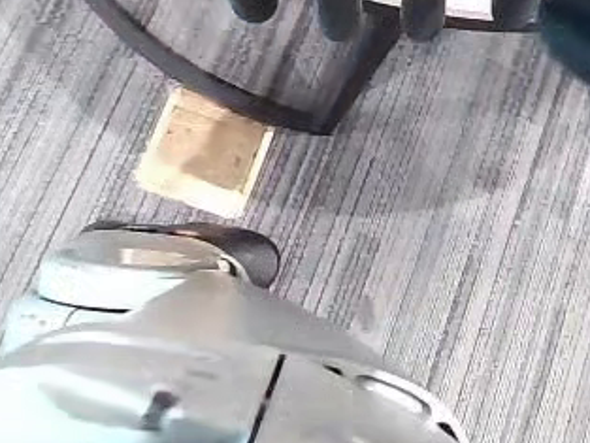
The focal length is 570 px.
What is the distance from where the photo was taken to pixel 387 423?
143 millimetres

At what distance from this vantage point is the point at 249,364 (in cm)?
15.4

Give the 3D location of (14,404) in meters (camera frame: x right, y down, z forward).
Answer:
(-0.056, 0.037, 0.133)

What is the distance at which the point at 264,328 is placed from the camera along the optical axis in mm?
198

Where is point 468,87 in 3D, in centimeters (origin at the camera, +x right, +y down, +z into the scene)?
(17.7, -13.8, 55.2)

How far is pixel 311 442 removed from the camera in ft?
0.412

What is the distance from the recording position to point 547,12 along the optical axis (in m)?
0.054

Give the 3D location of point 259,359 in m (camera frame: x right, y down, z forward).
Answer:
(-0.009, 0.036, 0.158)

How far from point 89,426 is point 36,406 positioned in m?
0.014

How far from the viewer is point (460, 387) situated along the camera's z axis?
1.776ft

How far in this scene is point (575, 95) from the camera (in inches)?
22.25

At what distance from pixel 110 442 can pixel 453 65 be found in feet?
1.675

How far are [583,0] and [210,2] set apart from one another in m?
0.541

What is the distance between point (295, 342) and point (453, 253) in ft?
1.300

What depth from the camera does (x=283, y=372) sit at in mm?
153

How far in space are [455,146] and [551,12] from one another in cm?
52.3

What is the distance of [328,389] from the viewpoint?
15.1 centimetres
